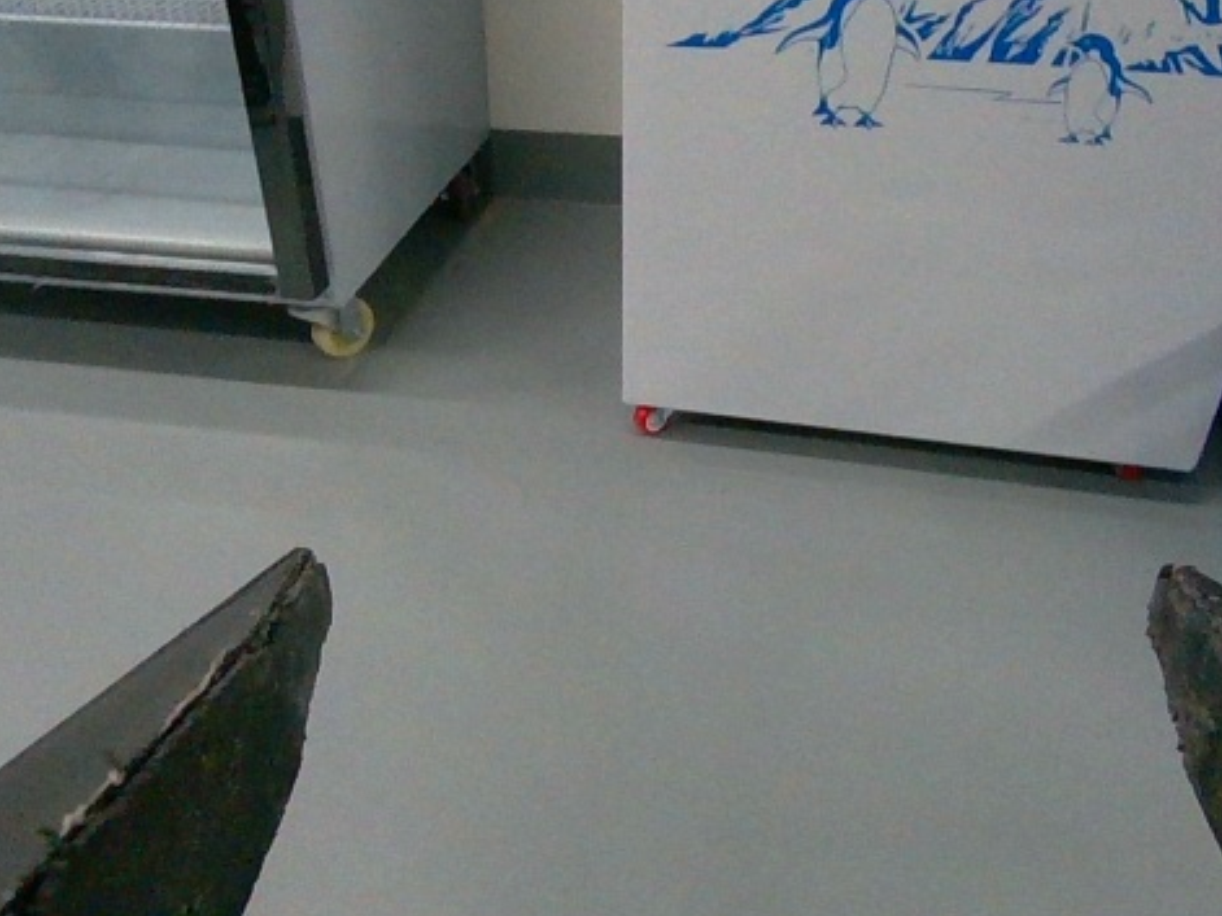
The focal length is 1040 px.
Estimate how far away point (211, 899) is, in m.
0.08
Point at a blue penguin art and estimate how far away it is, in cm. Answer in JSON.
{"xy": [1093, 84], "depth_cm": 72.0}
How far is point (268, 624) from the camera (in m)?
0.09
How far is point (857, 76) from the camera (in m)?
0.75
